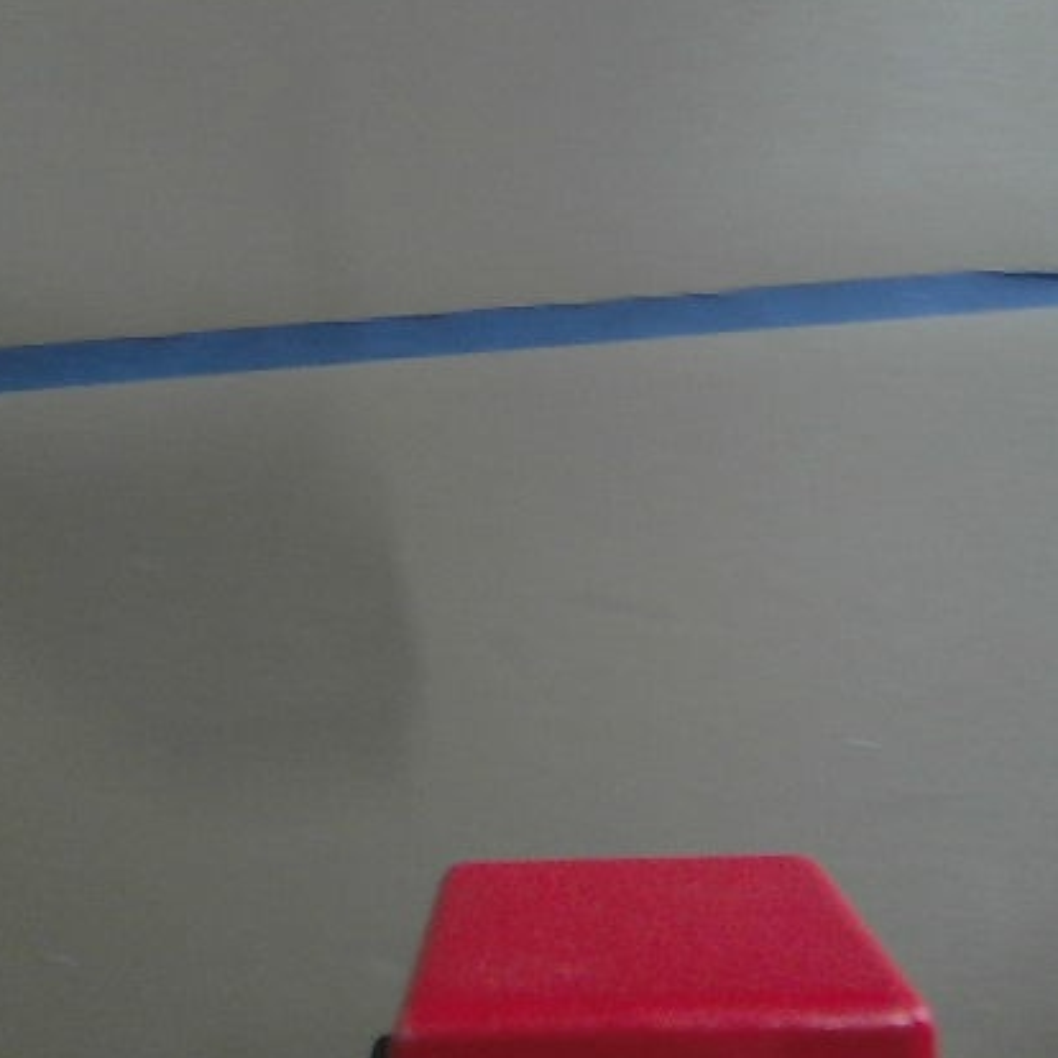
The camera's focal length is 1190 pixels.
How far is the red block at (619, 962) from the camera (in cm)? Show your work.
Physical size ~ 4.8 cm
Endpoints: (420, 962), (890, 962)
Size in the image = 890 - 420 = 470 px
Depth = focal length * physical size / size in the image = 1190 * 4.8 / 470 = 12.2 cm
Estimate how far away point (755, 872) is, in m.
0.142
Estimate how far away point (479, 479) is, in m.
0.263
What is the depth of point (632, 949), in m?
0.123
